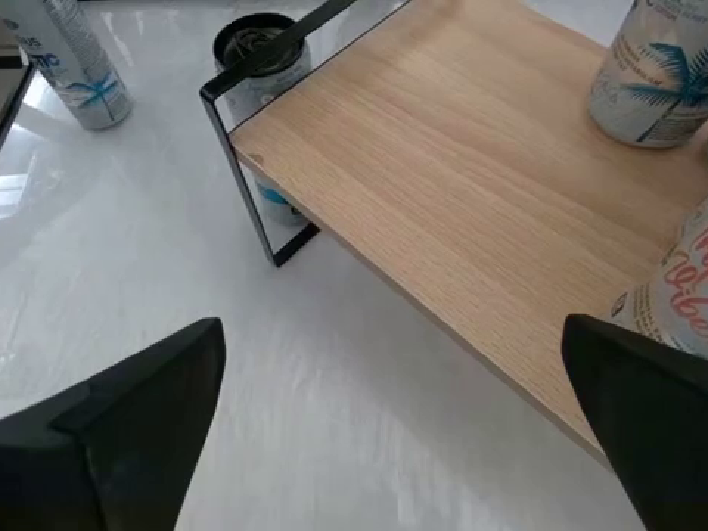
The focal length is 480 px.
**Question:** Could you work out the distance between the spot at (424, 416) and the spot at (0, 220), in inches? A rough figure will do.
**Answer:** approx. 16 inches

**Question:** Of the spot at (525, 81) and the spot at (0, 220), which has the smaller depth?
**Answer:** the spot at (525, 81)

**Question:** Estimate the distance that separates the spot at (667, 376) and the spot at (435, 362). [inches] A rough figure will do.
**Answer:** approx. 11 inches

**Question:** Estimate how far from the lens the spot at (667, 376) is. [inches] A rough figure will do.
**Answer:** approx. 3 inches

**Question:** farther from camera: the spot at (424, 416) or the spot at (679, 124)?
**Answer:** the spot at (424, 416)

